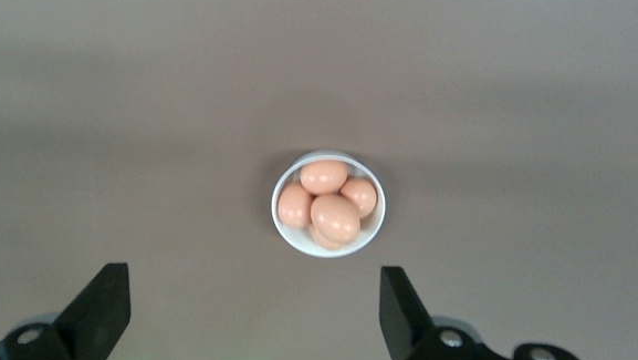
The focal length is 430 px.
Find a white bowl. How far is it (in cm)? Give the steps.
Location: (297, 238)
Edges: (289, 169), (368, 242)
Size in the image = √((368 − 289)² + (242 − 169)²) = 108 px
Physical size ≈ 11.6 cm
Distance from the camera = focal length × physical size / size in the image = 430 × 11.6 / 108 = 46.2 cm
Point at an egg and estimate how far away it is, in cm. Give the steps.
Location: (334, 214)
Edges: (312, 219), (359, 219)
Size in the image = 359 − 312 = 47 px
Physical size ≈ 4.7 cm
Distance from the camera = focal length × physical size / size in the image = 430 × 4.7 / 47 = 43.0 cm
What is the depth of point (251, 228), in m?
0.509
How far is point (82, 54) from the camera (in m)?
0.455
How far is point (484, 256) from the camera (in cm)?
50.4
